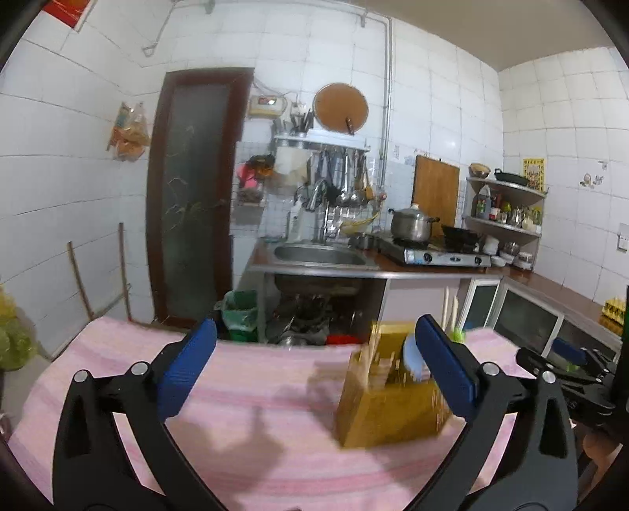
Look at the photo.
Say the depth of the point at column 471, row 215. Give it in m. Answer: Roughly 1.681 m from the viewpoint.
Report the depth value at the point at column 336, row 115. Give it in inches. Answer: I'd say 54.5 in.
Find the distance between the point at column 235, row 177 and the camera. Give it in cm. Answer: Maybe 141.3 cm.
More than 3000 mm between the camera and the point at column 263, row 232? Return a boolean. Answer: false
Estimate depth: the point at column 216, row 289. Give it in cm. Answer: 157.5 cm.
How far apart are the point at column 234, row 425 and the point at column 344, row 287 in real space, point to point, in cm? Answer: 92.6 cm or so.
